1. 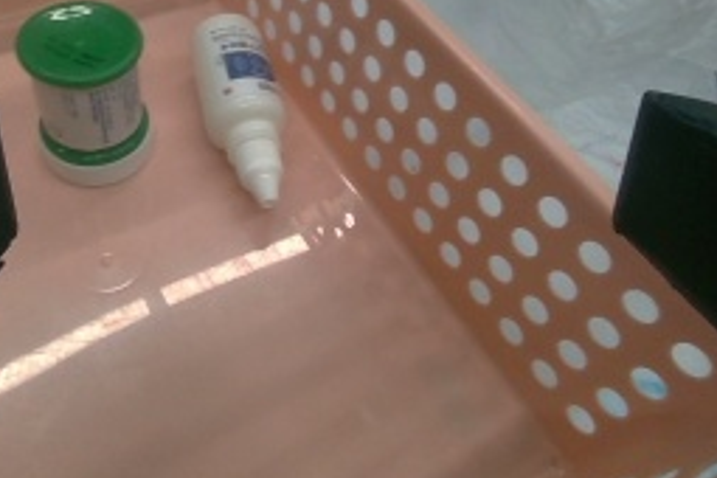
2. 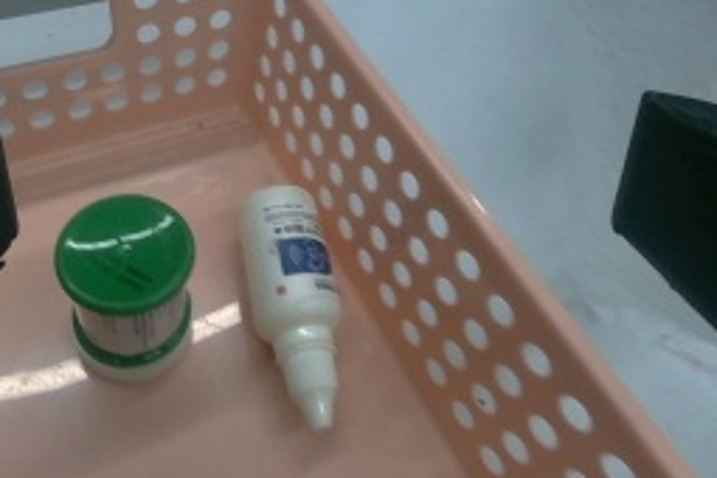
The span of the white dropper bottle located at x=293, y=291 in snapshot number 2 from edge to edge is 3 cm.
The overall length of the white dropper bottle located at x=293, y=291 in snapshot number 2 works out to 8 cm.
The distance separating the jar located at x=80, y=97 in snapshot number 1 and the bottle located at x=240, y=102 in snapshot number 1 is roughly 6 cm.
